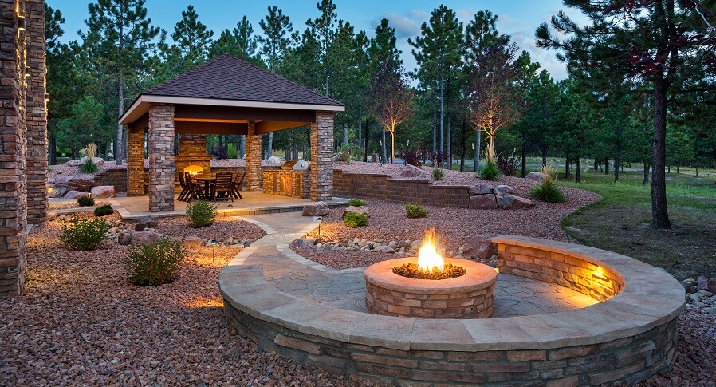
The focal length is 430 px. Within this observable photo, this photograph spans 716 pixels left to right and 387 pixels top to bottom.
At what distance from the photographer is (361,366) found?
2.91m

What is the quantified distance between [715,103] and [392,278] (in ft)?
24.5

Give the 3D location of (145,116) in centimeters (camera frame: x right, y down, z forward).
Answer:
(-628, -226, 1273)

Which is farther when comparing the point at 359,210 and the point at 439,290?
the point at 359,210

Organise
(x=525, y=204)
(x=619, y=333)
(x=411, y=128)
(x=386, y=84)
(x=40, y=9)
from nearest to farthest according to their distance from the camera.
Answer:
(x=619, y=333) → (x=40, y=9) → (x=525, y=204) → (x=386, y=84) → (x=411, y=128)

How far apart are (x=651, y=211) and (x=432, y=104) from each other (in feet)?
71.7

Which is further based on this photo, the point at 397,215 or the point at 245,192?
the point at 245,192

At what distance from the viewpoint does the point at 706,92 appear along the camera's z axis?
7.89 m

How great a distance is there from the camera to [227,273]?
4.62 metres

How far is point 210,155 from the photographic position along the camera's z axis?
52.5 feet

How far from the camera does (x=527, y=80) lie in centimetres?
2919

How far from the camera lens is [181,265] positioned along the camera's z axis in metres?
6.27

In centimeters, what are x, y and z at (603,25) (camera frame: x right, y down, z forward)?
(435, -297, 763)

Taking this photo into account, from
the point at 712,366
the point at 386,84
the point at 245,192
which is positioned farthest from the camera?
the point at 386,84

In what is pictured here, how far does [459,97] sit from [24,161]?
86.8ft

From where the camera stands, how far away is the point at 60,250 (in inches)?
269

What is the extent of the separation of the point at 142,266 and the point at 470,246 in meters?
4.76

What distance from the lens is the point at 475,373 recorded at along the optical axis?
9.00 feet

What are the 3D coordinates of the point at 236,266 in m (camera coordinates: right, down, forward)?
(-1.41, 0.84, 4.99)

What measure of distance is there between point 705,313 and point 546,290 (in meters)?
1.56

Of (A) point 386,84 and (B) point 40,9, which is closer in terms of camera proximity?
(B) point 40,9

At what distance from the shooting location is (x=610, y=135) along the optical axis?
2795 centimetres

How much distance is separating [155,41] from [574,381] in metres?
27.0
